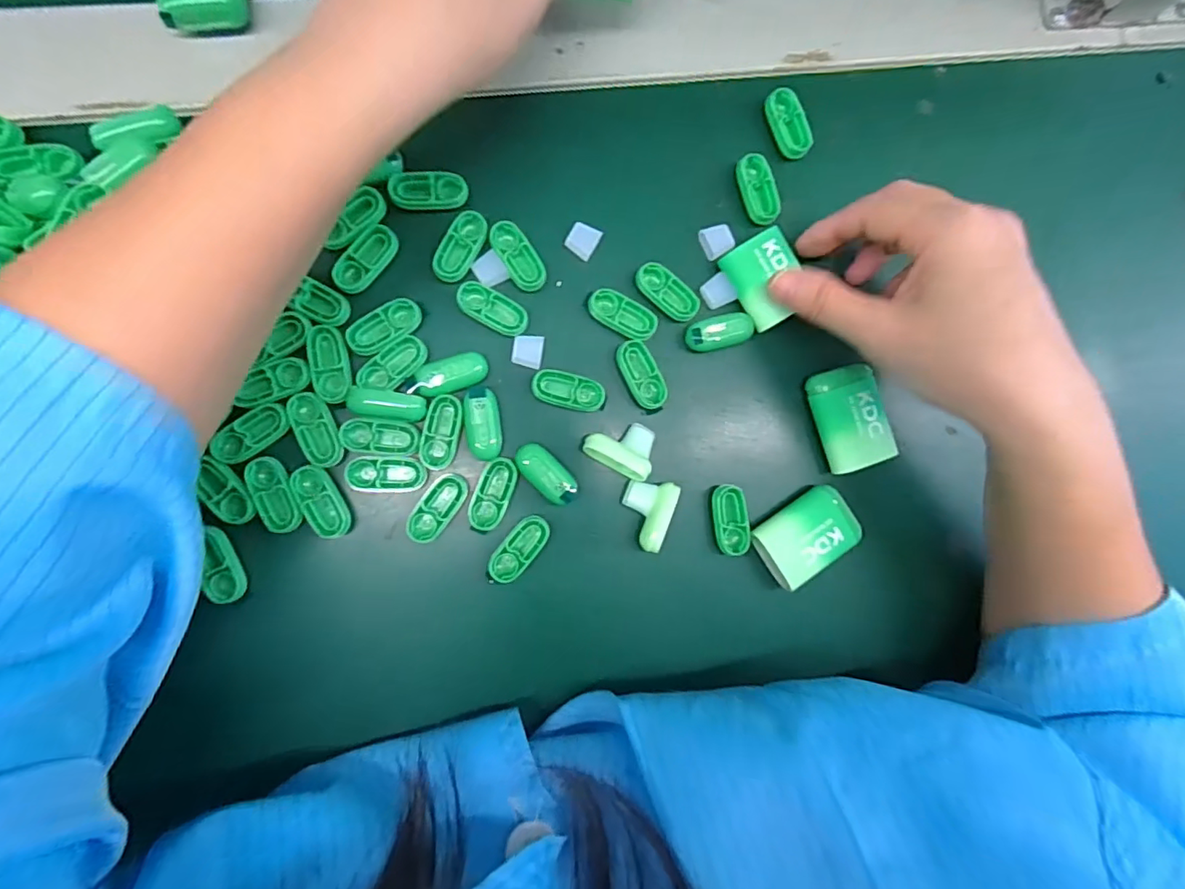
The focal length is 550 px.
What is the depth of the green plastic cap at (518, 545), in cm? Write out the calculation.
Opposite edges: (543, 518), (492, 582)
Real size ≈ 3.8 cm
Size in pixels = sqrt((543 - 492)^2 + (582 - 518)^2) = 82 px
Distance = focal length * real size / size in pixels = 550 * 3.8 / 82 = 25.5 cm
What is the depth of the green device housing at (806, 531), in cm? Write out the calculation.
Opposite edges: (765, 565), (848, 506)
Real size ≈ 5.0 cm
Size in pixels = sqrt((848 - 765)^2 + (565 - 506)^2) = 102 px
Distance = focal length * real size / size in pixels = 550 * 5.0 / 102 = 27.0 cm
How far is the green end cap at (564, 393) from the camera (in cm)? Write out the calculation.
Opposite edges: (531, 382), (605, 399)
Real size ≈ 3.6 cm
Size in pixels = sqrt((605 - 531)^2 + (399 - 382)^2) = 76 px
Distance = focal length * real size / size in pixels = 550 * 3.6 / 76 = 26.1 cm
